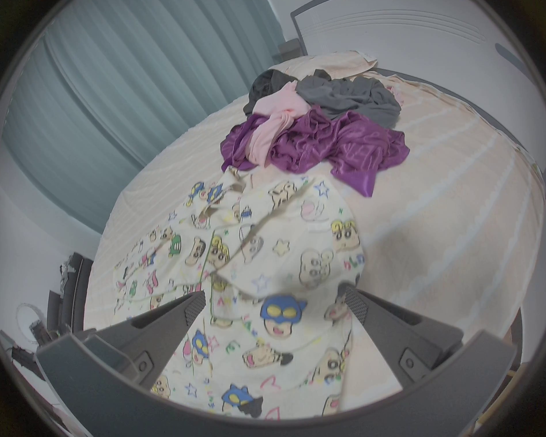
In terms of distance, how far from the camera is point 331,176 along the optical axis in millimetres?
225

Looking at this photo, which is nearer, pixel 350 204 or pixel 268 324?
pixel 268 324

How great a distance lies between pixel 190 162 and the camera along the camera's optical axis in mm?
488

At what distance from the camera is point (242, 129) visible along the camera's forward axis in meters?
0.280

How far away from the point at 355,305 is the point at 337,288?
0.043 metres

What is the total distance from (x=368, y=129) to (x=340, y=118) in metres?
0.047

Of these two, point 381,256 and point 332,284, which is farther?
point 381,256

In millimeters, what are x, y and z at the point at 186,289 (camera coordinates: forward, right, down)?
(204, -137, 114)

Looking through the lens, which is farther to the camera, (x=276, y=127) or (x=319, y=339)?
(x=276, y=127)

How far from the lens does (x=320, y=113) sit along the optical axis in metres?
0.199

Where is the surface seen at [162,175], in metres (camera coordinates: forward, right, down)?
(0.568, -0.504, -0.194)

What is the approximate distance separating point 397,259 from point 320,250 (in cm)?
9.0

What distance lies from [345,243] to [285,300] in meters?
0.082

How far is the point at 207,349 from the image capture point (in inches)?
5.76

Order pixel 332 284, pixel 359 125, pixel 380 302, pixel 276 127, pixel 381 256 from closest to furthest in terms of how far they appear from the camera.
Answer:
pixel 380 302
pixel 332 284
pixel 381 256
pixel 359 125
pixel 276 127

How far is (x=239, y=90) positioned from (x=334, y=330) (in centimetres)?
156.4

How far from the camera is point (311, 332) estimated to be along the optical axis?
119mm

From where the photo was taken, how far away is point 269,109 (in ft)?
0.898

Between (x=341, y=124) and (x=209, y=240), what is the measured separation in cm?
27.0

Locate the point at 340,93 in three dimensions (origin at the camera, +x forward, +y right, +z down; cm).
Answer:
(28.2, 16.8, -30.7)

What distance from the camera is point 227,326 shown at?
15.5cm

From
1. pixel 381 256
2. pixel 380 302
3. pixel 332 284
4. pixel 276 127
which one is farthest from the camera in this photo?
pixel 276 127

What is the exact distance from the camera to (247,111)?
0.432 metres
